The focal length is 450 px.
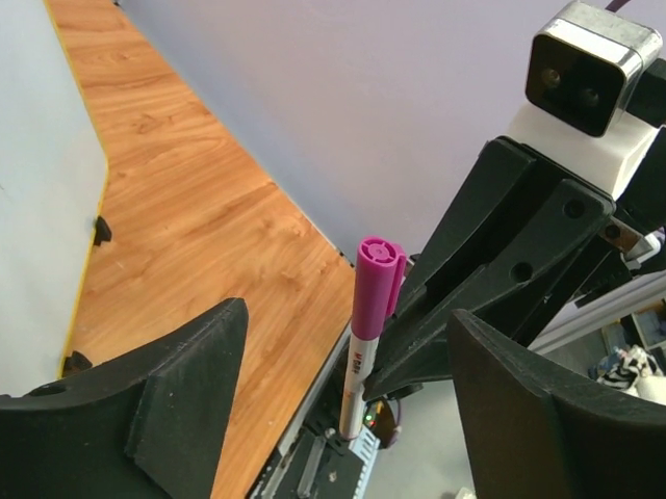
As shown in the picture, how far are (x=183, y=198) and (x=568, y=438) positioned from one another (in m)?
0.628

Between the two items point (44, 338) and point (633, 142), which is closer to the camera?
point (633, 142)

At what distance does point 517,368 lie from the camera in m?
0.088

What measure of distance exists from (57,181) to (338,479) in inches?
17.56

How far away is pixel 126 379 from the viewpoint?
7.9 centimetres

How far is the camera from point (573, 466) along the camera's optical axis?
0.062 m

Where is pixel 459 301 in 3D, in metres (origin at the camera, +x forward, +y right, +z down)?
(0.182, 0.052, 0.021)

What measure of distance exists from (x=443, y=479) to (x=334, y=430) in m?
0.232

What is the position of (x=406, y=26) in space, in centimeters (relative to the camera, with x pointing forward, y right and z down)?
(70.2, 11.5, -35.0)

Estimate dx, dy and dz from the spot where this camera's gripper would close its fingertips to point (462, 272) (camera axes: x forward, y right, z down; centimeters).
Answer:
(5.3, 5.5, -0.9)

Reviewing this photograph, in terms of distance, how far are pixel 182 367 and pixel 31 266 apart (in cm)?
32.2

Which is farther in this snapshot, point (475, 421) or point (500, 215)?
point (500, 215)

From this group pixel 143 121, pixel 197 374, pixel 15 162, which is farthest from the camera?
pixel 143 121

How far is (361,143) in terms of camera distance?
0.809 m

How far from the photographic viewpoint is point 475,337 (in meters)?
0.111

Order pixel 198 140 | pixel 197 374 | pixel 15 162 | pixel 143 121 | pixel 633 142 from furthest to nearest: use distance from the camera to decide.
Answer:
1. pixel 198 140
2. pixel 143 121
3. pixel 15 162
4. pixel 633 142
5. pixel 197 374

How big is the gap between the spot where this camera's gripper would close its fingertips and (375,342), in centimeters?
1.6

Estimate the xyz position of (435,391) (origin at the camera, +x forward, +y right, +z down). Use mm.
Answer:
(798, 184, 255)

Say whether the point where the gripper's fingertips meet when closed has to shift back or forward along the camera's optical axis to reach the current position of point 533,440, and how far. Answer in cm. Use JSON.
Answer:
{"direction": "back", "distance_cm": 7.4}

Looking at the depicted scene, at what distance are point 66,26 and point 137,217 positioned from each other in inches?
13.30

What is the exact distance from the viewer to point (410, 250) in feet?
2.844

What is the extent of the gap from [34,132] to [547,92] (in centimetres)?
37.4

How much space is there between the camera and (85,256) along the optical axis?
45.2cm

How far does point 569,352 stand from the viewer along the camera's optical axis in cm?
378.7

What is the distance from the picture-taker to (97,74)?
652 millimetres

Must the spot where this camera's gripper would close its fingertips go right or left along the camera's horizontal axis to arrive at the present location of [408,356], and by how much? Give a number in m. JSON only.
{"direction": "right", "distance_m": 0.026}

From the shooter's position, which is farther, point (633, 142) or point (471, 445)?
point (633, 142)
